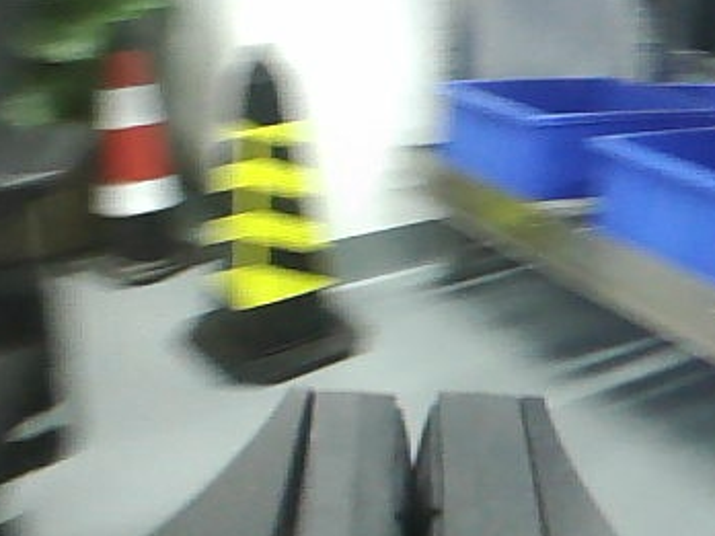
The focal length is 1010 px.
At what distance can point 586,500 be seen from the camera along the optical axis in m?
0.103

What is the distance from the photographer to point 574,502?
4.00 inches

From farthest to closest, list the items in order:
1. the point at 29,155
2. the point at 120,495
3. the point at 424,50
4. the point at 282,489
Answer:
the point at 424,50 > the point at 120,495 > the point at 29,155 > the point at 282,489

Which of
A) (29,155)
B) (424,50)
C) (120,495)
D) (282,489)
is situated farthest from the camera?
(424,50)

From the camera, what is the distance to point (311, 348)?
207.9cm

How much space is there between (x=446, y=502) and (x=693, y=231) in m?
1.562

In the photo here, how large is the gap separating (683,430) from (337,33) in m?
1.148

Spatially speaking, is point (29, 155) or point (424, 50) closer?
point (29, 155)

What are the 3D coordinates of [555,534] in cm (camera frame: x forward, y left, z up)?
(9.5, -1.9, -2.5)

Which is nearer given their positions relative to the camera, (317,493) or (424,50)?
(317,493)

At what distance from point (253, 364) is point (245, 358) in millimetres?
31

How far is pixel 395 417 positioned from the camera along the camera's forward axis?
0.120 m

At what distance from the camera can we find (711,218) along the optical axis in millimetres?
1531

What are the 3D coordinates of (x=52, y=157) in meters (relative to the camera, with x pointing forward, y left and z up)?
(1.179, 0.350, 0.128)

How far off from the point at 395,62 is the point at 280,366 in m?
0.802

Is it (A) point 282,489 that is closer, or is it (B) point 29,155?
(A) point 282,489

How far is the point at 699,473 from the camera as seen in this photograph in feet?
5.439

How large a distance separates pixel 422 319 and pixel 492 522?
2.130 metres

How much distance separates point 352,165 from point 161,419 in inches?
33.46

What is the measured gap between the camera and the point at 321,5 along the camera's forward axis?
7.427 feet

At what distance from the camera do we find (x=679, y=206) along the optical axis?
158.5 cm

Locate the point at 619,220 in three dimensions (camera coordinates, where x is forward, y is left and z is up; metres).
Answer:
(1.723, -0.451, 0.082)

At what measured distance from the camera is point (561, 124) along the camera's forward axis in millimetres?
1834
